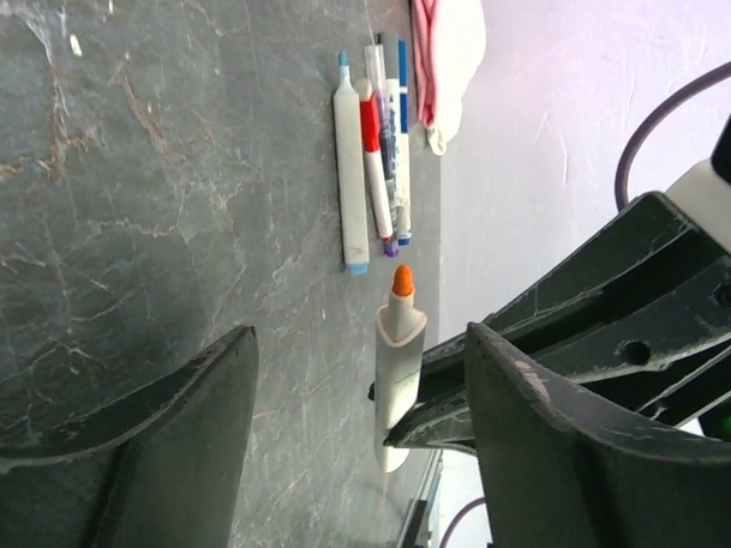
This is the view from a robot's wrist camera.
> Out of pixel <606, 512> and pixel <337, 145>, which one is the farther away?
Pixel <337, 145>
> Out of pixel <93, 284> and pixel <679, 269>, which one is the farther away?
Pixel <679, 269>
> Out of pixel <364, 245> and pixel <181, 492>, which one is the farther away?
Pixel <364, 245>
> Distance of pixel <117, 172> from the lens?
11.5 centimeters
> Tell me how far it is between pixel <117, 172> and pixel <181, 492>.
7.0 centimeters
